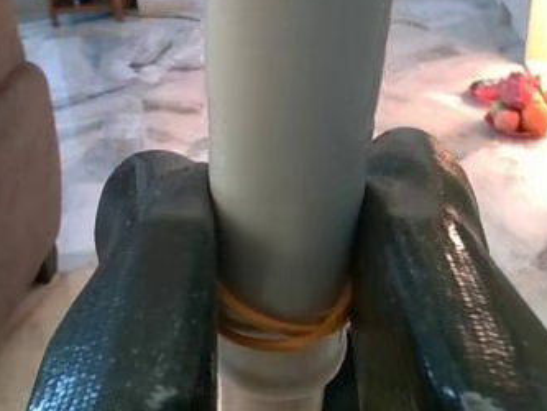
distance camera the broom handle @ 296,51 It's about 6.8 centimetres away.
Estimate depth: the point at 399,229. Depth: 7.6 centimetres.
Work out which of the point at 503,120 and the point at 316,13 is closer to the camera. Should be the point at 316,13.
